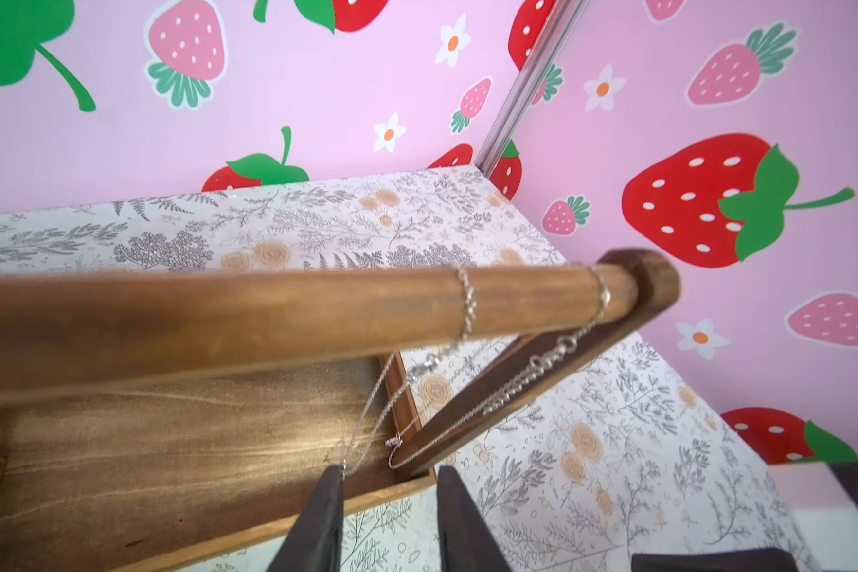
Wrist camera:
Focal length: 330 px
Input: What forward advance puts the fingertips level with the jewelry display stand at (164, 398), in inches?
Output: 5.2 in or so.
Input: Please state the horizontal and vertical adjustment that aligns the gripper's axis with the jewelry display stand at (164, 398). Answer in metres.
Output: Move 0.185 m left and 0.100 m down.
